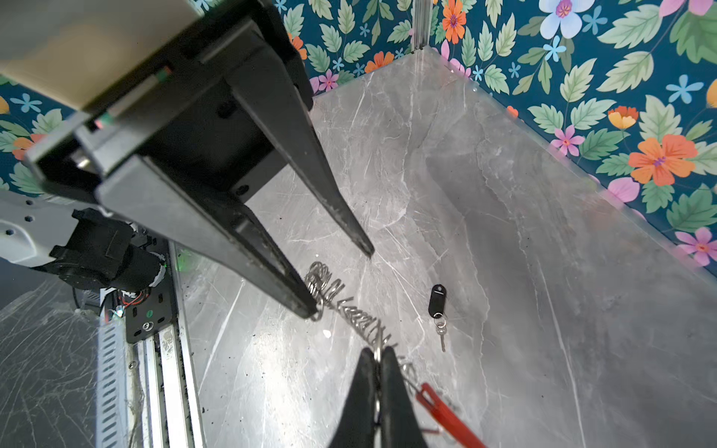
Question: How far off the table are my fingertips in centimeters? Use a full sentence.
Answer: The fingertips are 29.1 centimetres off the table.

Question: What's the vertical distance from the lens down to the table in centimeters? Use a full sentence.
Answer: The lens's height over the table is 39.8 centimetres.

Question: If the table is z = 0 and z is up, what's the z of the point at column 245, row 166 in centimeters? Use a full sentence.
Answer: The point at column 245, row 166 is 30.6 centimetres above the table.

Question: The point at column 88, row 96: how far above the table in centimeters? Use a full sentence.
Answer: Measured up from the table, the point at column 88, row 96 is at 35.2 centimetres.

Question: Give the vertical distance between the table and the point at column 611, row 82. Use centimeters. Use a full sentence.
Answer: Relative to the table, the height of the point at column 611, row 82 is 12.4 centimetres.

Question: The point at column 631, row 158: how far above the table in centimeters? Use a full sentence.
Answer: Relative to the table, the height of the point at column 631, row 158 is 5.2 centimetres.

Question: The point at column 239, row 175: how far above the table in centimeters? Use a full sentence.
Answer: The point at column 239, row 175 is 30.4 centimetres above the table.

